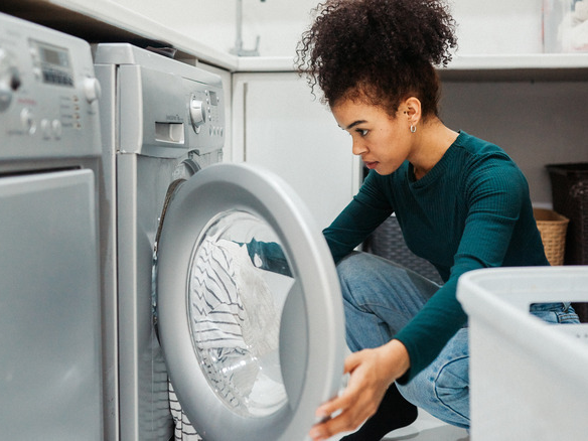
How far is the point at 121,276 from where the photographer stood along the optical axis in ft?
3.26

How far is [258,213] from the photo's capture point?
911mm

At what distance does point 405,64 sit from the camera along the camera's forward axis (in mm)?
1196

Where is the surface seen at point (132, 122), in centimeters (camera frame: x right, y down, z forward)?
(-25, -15, 96)

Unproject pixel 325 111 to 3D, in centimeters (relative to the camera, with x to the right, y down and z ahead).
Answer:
(10, -35, 202)

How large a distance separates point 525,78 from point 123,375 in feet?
6.76

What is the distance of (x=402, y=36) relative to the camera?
1.18 meters

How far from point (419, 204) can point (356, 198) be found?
168 mm

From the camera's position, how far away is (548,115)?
2702mm

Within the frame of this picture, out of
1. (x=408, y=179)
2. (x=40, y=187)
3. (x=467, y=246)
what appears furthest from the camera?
(x=408, y=179)

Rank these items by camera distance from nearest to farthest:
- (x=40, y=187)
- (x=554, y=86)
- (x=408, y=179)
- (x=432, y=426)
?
(x=40, y=187) → (x=408, y=179) → (x=432, y=426) → (x=554, y=86)

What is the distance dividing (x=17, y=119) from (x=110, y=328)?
1.31 ft

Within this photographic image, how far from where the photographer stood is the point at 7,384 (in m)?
0.70

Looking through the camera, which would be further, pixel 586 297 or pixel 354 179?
pixel 354 179

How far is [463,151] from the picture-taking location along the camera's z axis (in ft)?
4.01

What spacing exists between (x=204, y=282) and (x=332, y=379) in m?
0.42

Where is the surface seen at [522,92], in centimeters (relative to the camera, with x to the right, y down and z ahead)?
(95, -54, 269)

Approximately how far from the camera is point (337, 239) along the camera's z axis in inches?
56.8

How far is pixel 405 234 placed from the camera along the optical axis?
1427 mm

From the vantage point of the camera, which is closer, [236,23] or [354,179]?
[354,179]

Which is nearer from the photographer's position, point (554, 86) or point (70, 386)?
point (70, 386)

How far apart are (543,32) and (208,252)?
79.7 inches

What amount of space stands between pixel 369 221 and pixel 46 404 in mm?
853
